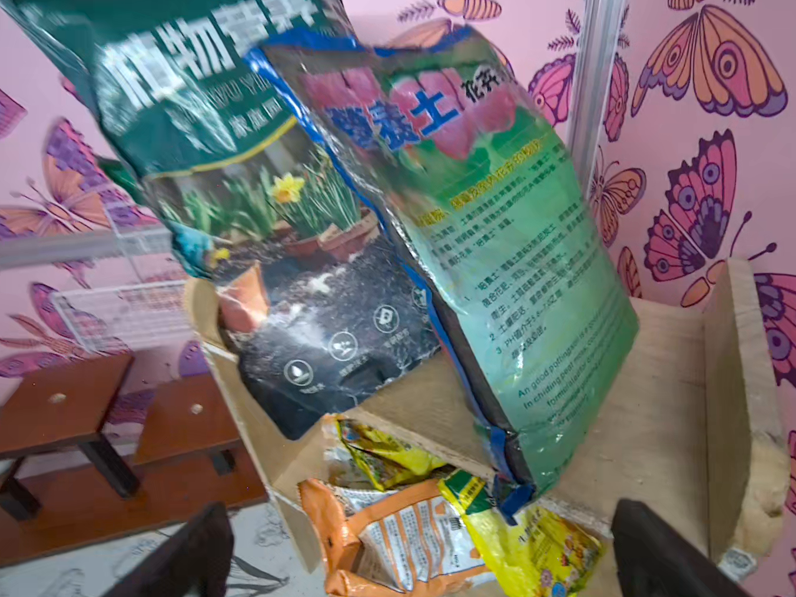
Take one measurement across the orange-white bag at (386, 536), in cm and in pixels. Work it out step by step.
True size ~ 12.8 cm
Edges: (322, 554), (459, 518)
Size in the image = sqrt((459 - 322)**2 + (554 - 518)**2) = 142 px
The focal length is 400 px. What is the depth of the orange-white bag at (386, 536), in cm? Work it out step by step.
Distance from the camera = focal length * true size / size in the image = 400 * 12.8 / 142 = 36.1 cm
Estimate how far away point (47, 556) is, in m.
0.620
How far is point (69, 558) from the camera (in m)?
0.618
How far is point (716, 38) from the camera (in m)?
0.361
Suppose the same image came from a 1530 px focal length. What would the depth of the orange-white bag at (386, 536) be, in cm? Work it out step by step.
Distance from the camera = focal length * true size / size in the image = 1530 * 12.8 / 142 = 137.9 cm
